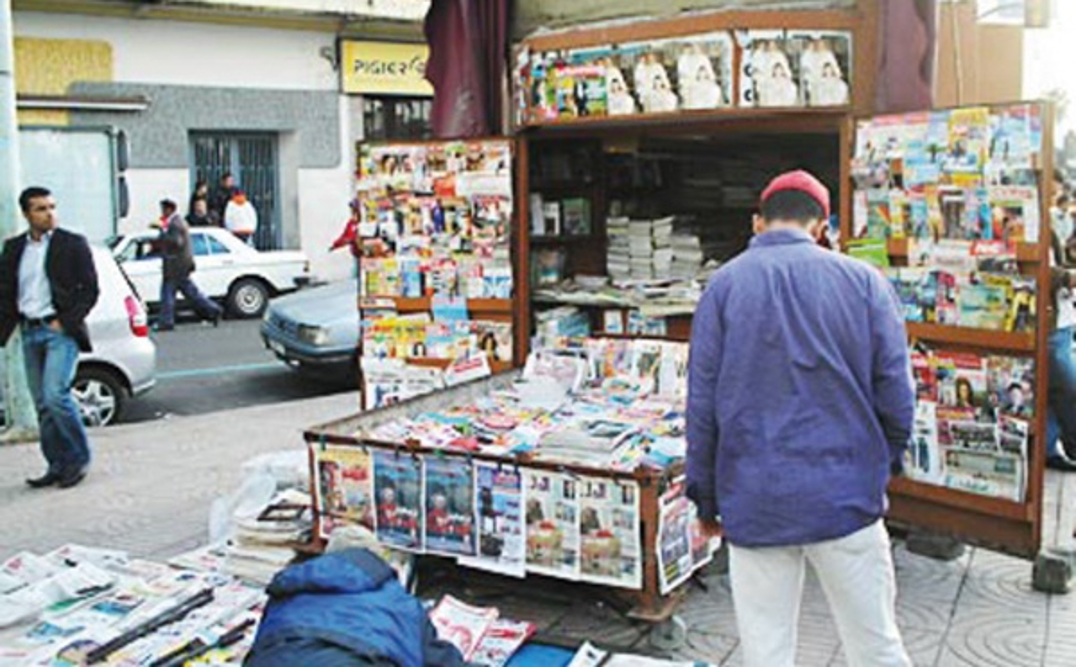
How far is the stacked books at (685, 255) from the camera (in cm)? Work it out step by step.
Endpoints: (686, 233), (686, 278)
Real span ≈ 28.1 cm
Apparent span = 278 − 233 = 45 px
Focal length ≈ 1180 px
Distance = focal length × real span ÷ apparent span = 1180 × 28.1 ÷ 45 = 736.8 cm
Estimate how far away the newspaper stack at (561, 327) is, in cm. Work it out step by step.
Endpoints: (534, 327), (590, 327)
Real span ≈ 33.1 cm
Apparent span = 590 − 534 = 56 px
Distance = focal length × real span ÷ apparent span = 1180 × 33.1 ÷ 56 = 697.5 cm
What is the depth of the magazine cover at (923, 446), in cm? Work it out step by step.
Endpoints: (918, 400), (925, 481)
Real span ≈ 36.4 cm
Apparent span = √((925 − 918)² + (481 − 400)²) = 81 px
Distance = focal length × real span ÷ apparent span = 1180 × 36.4 ÷ 81 = 530.3 cm
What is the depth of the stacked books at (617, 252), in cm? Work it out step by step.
Endpoints: (618, 216), (617, 280)
Real span ≈ 39.6 cm
Apparent span = √((618 − 617)² + (280 − 216)²) = 64 px
Distance = focal length × real span ÷ apparent span = 1180 × 39.6 ÷ 64 = 730.1 cm
